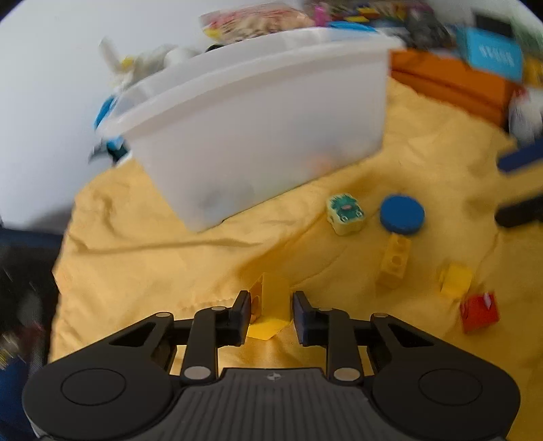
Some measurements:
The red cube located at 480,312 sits 0.104 m from the camera.
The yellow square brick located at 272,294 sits 0.138 m from the camera.
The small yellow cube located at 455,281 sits 0.127 m from the camera.
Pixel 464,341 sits 0.111 m from the camera.
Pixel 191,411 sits 0.046 m from the camera.
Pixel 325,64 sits 0.154 m from the camera.
